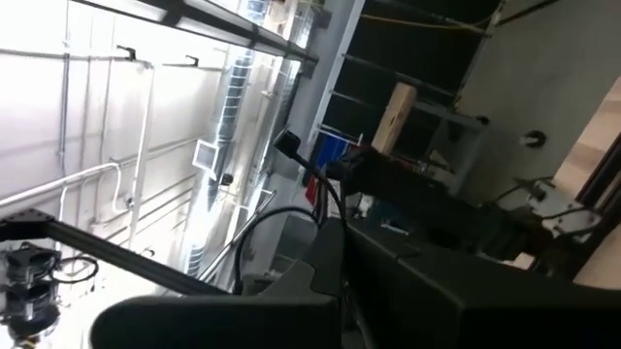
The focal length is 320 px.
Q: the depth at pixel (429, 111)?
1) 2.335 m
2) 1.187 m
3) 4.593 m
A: 1) 2.335 m
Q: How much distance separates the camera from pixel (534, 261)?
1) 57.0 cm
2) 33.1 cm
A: 1) 57.0 cm
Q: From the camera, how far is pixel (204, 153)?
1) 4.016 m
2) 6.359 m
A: 1) 4.016 m
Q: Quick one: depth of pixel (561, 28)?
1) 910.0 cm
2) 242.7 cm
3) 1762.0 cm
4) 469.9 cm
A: 2) 242.7 cm
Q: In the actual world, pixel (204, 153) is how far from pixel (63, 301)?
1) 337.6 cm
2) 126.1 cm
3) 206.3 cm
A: 3) 206.3 cm
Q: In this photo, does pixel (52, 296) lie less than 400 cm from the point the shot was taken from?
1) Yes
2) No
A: 1) Yes
